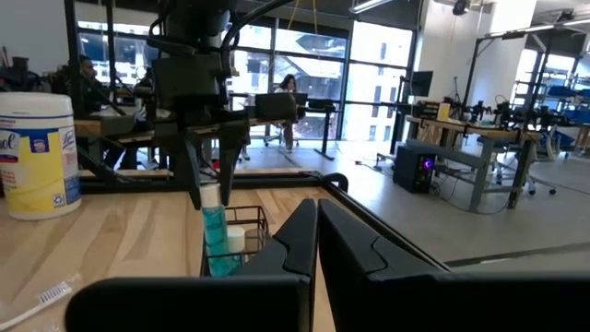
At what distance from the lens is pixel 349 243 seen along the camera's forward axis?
7.3 centimetres

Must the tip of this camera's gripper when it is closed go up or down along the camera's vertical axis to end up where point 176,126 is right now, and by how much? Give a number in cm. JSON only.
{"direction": "up", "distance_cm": 5.4}

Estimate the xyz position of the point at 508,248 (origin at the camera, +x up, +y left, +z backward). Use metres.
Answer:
(-0.662, -1.667, -2.296)

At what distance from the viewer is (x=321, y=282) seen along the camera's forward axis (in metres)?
0.42

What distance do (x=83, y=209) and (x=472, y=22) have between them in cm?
600.8

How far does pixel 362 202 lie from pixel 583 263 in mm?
1668

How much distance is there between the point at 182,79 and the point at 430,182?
11.363 feet

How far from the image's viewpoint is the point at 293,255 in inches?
2.57

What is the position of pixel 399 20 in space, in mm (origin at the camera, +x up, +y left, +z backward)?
(2329, -1743, -4878)

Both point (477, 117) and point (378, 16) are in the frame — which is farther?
point (378, 16)

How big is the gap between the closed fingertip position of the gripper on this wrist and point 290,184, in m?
0.69

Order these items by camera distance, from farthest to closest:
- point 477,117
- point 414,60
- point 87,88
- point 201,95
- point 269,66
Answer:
1. point 414,60
2. point 269,66
3. point 477,117
4. point 87,88
5. point 201,95

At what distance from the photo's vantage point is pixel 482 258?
2.13 metres

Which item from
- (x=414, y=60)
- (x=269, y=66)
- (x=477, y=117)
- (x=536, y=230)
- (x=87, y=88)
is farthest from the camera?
(x=414, y=60)

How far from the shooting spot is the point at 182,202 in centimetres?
65.5

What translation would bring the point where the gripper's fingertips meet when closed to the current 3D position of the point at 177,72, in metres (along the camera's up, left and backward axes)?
(0.094, 0.107, -0.139)

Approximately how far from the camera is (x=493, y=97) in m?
3.91

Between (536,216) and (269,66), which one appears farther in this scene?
(269,66)

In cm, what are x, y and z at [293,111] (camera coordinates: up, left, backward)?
(5.3, 0.0, -30.4)

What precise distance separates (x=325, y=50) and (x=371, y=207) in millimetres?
2969

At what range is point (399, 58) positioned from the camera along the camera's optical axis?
509.2 centimetres

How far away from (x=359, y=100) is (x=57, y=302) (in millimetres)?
5123

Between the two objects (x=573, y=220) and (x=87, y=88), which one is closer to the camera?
(x=87, y=88)

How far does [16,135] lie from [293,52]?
4.49 m

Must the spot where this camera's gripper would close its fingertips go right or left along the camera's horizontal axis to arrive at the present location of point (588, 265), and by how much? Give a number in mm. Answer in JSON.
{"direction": "right", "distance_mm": 2155}

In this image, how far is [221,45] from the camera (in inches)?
11.75

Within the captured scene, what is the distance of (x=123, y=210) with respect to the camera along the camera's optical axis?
1.941ft
